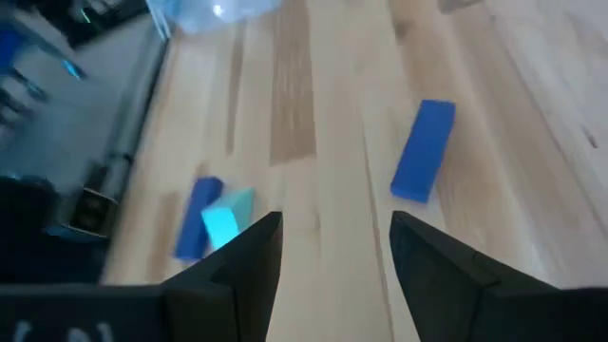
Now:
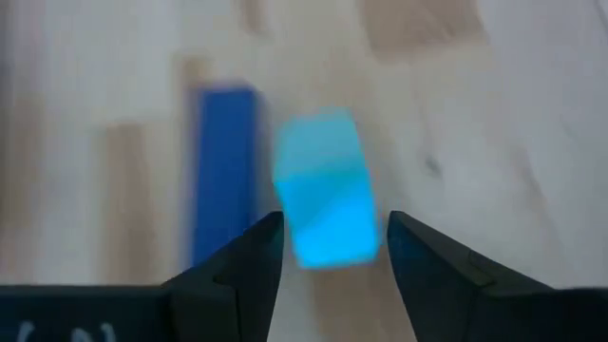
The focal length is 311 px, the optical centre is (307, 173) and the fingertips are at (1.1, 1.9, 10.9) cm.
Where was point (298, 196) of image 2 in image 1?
[211, 222]
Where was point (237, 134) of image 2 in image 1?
[205, 198]
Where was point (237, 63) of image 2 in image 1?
[218, 168]
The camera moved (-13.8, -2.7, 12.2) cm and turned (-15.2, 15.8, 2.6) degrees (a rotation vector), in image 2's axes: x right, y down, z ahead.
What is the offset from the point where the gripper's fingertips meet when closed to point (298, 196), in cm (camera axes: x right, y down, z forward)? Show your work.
In image 1: (211, 222)
Lens distortion: small
With the camera's turn undone = (211, 222) rotated by (15.2, -15.8, -2.6) degrees = (107, 146)
Parallax in x = 107 - 298 = -191 px
Pixels from centre = 107 - 307 = -200 px
Depth = (focal length * move right - pixels from centre * move ahead) / parallax = (311 * (-13.8) - (-200) * 12.2) / (-191) = (-4291.8 - (-2440)) / (-191) = -1851.8 / (-191) = 9.7 cm
Right of the camera = (x - centre x) * depth / focal length = (298 - 307) * 9.7 / 311 = -0.3 cm
Down from the camera = (y - centre y) * depth / focal length = (196 - 173) * 9.7 / 311 = 0.7 cm
From the fingertips = (right, down, depth) - fingertips = (-0.3, 0.7, 9.7) - (1.1, 1.9, 10.9) = (-1.4, -1.2, -1.2) cm
Between the fingers? maybe
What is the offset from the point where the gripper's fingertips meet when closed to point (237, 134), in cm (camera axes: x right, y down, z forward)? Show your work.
In image 1: (205, 198)
Lens distortion: small
With the camera's turn undone = (205, 198) rotated by (15.2, -15.8, -2.6) degrees = (94, 119)
Parallax in x = 94 - 237 = -143 px
Pixels from centre = 94 - 307 = -213 px
Depth = (focal length * move right - pixels from centre * move ahead) / parallax = (311 * (-13.8) - (-213) * 12.2) / (-143) = (-4291.8 - (-2598.6)) / (-143) = -1693.2 / (-143) = 11.8 cm
Right of the camera = (x - centre x) * depth / focal length = (237 - 307) * 11.8 / 311 = -2.7 cm
Down from the camera = (y - centre y) * depth / focal length = (134 - 173) * 11.8 / 311 = -1.5 cm
From the fingertips = (right, down, depth) - fingertips = (-2.7, -1.5, 11.8) - (1.1, 1.9, 10.9) = (-3.8, -3.4, 0.9) cm
Between the fingers? no
